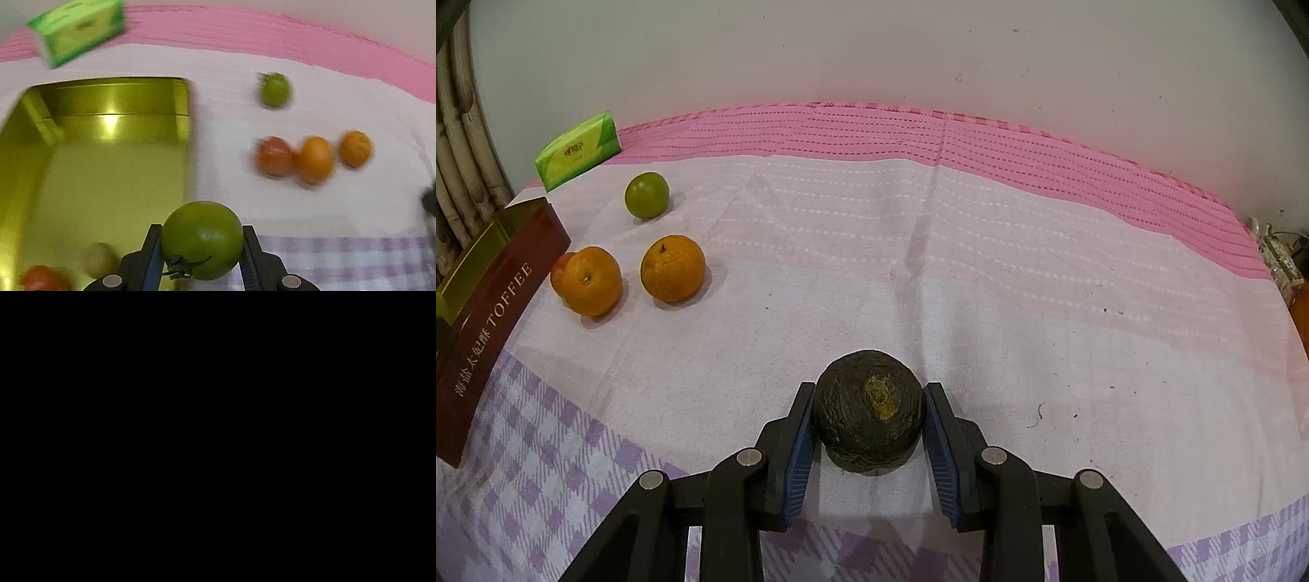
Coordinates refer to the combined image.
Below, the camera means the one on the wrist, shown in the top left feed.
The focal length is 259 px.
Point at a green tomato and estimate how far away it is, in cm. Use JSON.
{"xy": [202, 238], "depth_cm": 9.9}
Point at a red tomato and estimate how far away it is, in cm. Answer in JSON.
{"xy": [274, 156], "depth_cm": 20.0}
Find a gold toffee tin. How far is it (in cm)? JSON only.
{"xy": [73, 182], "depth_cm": 20.4}
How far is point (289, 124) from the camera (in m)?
0.25
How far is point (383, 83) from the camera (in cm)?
31.0
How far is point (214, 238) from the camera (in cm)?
9.9
